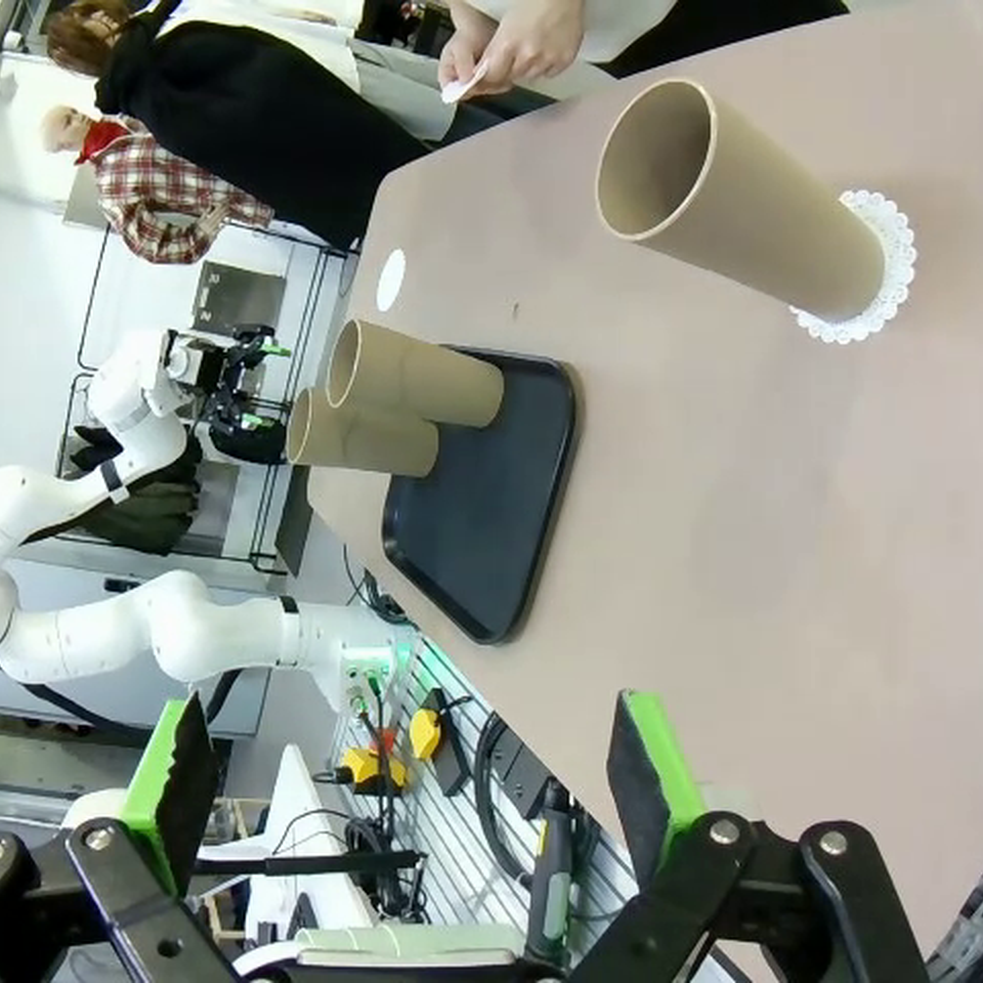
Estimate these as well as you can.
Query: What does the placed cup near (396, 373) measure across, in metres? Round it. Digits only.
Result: 0.07
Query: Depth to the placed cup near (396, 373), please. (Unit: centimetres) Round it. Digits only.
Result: 66
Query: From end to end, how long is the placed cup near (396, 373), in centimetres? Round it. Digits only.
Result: 17
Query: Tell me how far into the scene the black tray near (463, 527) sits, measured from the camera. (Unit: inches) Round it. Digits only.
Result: 30
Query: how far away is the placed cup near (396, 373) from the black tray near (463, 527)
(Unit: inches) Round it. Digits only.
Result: 7
